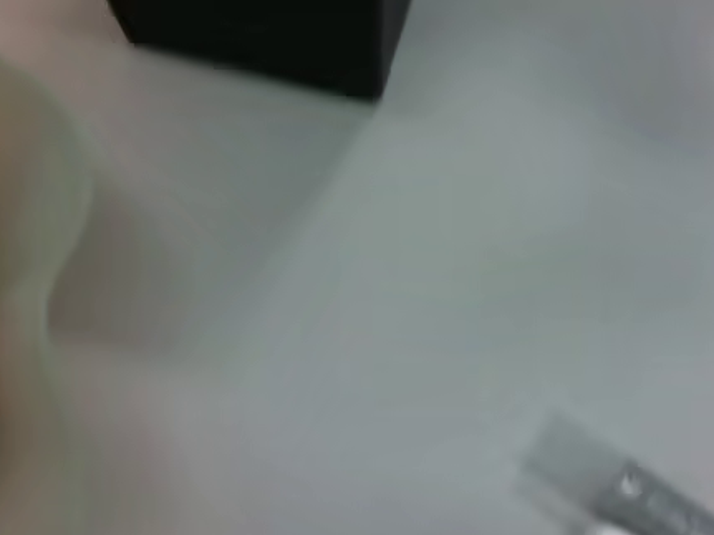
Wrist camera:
lens-to-pixel (x=58, y=363) distance: 25.0 centimeters
camera range to pixel (x=398, y=280): 25.4 centimeters
distance from pixel (x=125, y=144) to pixel (x=58, y=363): 6.0 centimeters
